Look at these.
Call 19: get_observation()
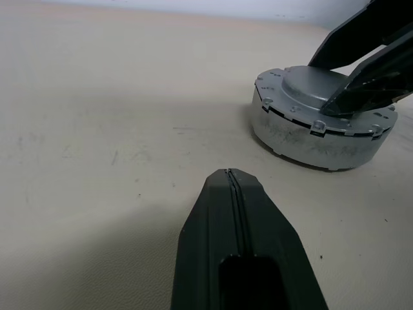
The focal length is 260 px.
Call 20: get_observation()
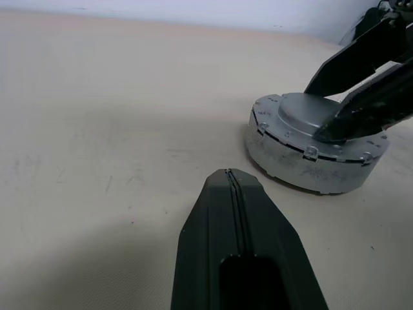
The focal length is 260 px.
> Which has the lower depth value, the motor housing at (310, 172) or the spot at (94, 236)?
spot at (94, 236)
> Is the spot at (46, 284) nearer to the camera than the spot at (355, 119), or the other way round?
spot at (46, 284)
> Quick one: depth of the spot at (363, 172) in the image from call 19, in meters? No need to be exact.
0.16
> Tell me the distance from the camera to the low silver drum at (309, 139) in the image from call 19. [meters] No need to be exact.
0.14
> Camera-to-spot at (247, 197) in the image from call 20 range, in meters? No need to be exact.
0.07
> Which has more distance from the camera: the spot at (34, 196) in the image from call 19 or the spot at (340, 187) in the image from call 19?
spot at (340, 187) in the image from call 19
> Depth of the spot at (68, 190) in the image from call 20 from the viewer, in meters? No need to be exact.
0.14
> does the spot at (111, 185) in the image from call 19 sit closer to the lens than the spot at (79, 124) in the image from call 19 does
Yep.
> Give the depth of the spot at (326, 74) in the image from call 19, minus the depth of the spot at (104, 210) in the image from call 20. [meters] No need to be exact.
0.05
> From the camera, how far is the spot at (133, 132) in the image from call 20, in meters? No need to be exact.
0.19
